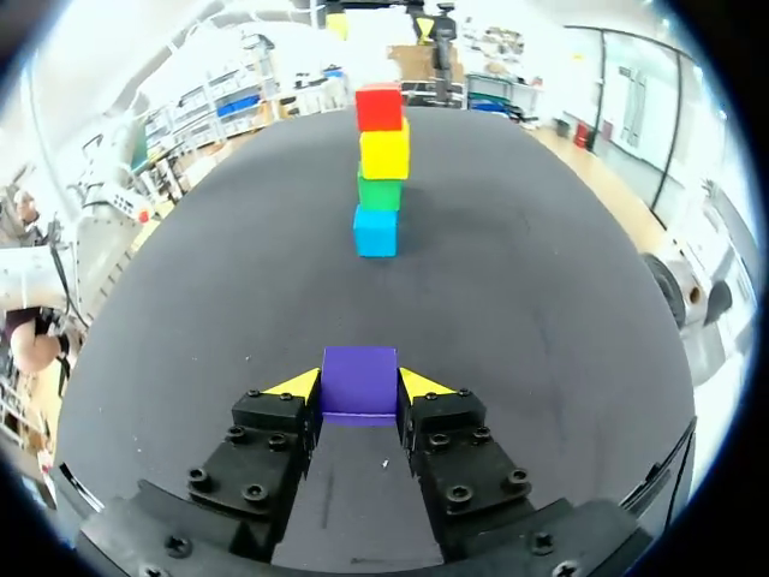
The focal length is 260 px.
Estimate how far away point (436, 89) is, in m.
1.900
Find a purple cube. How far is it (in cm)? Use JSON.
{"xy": [358, 375], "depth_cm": 9.4}
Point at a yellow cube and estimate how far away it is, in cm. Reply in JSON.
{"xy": [386, 150], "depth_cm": 15.0}
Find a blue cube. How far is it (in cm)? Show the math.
Position in the image: (375, 227)
Opposite edges: (375, 210), (375, 256)
Size in the image = 256 - 210 = 46 px
Physical size ≈ 3.5 cm
Depth = focal length × physical size / size in the image = 260 × 3.5 / 46 = 19.8 cm
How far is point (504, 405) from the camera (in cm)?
11.4
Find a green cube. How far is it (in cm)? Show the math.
Position in the image: (380, 195)
Opposite edges: (358, 189), (400, 191)
Size in the image = √((400 - 358)² + (191 - 189)²) = 42 px
Physical size ≈ 3.1 cm
Depth = focal length × physical size / size in the image = 260 × 3.1 / 42 = 19.2 cm
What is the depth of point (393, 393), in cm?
9.0
